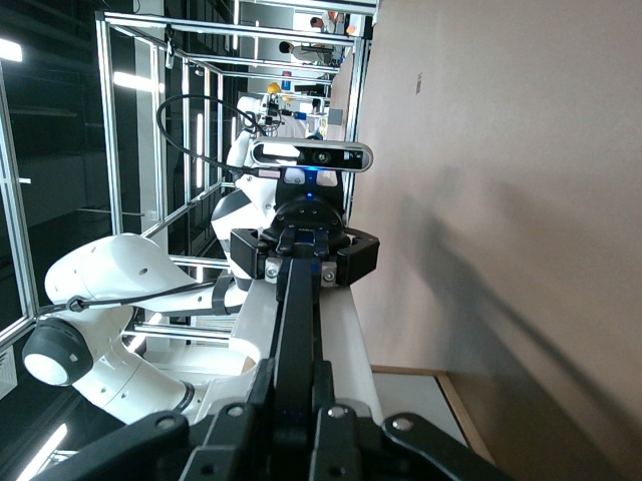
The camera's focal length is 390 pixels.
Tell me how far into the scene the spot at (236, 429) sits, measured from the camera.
The distance from the camera to the spot at (236, 429) is 110 millimetres.

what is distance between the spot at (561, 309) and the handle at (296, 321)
The distance from the spot at (561, 309) to the handle at (296, 321) is 165 millimetres.

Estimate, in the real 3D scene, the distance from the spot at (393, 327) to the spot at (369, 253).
A string stretched from the spot at (393, 327) to the spot at (369, 253) would measure 354 millimetres.

